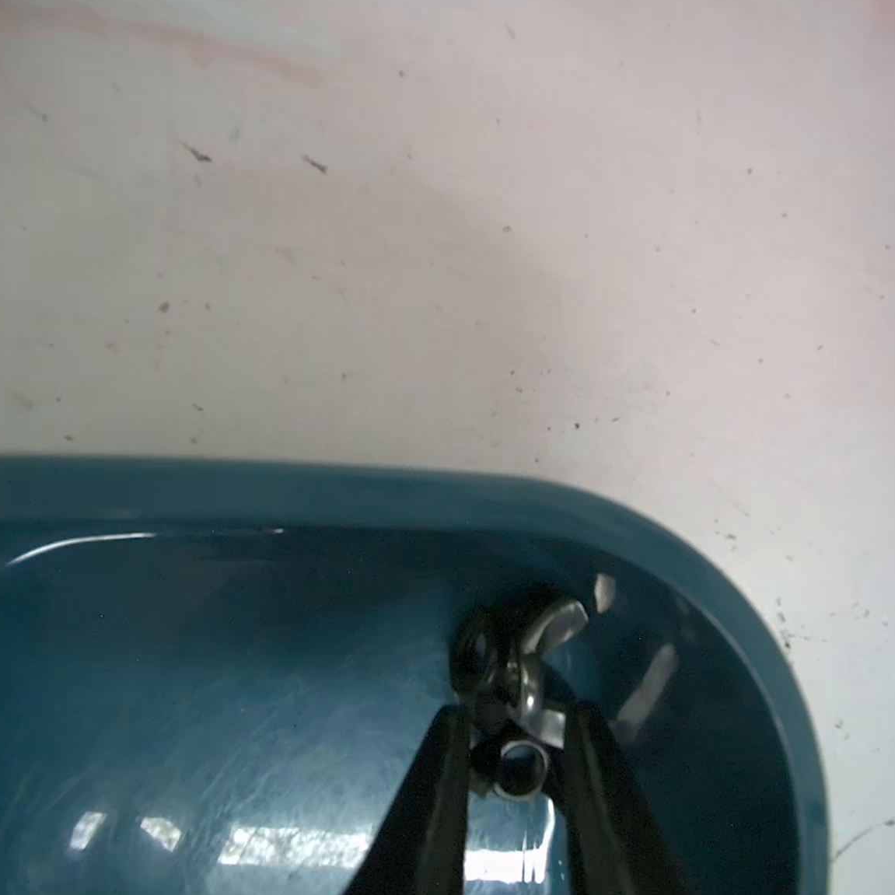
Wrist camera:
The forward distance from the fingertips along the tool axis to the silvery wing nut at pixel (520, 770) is 12mm.
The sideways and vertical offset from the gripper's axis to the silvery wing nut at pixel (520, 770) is 0mm right and 28mm down.
